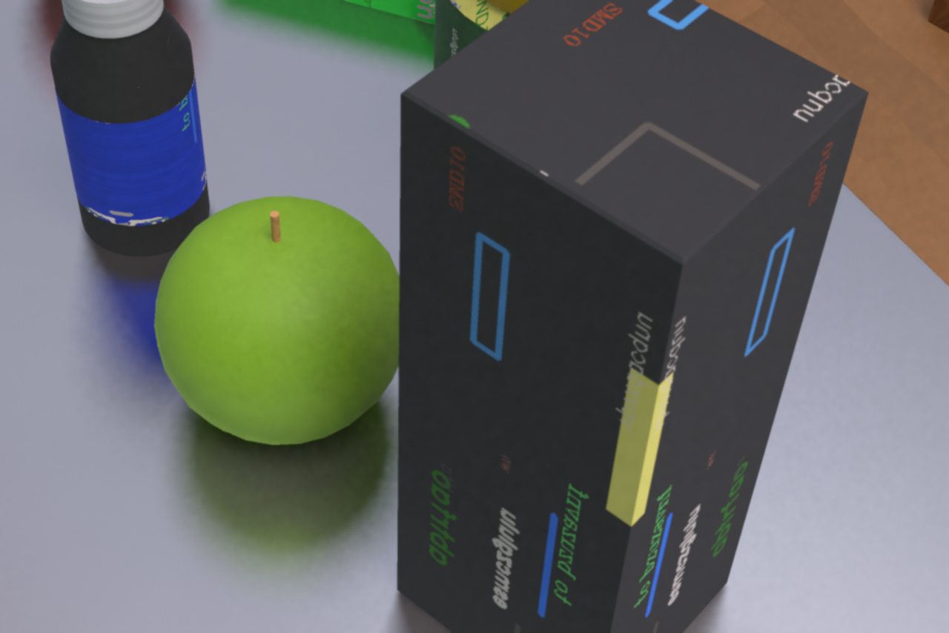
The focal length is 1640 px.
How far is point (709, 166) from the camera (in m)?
0.318
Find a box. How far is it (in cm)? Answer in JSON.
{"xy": [601, 307], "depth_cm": 32.6}
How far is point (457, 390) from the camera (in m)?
0.382
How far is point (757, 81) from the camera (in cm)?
33.5
